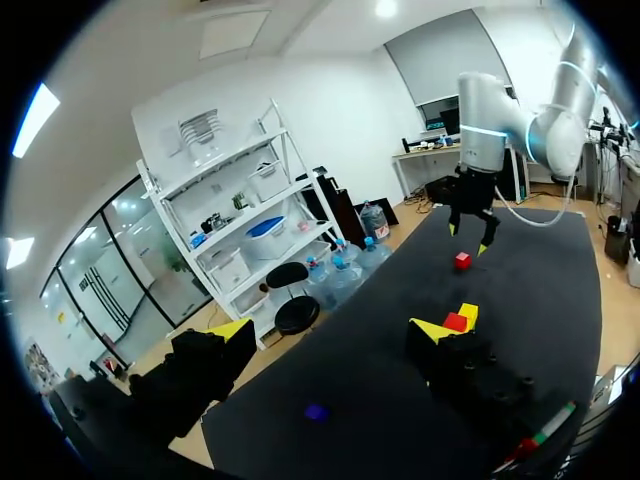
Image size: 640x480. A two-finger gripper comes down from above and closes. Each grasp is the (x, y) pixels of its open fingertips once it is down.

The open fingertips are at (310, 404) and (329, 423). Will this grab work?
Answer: Yes

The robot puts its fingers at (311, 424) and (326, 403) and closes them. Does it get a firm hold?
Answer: Yes

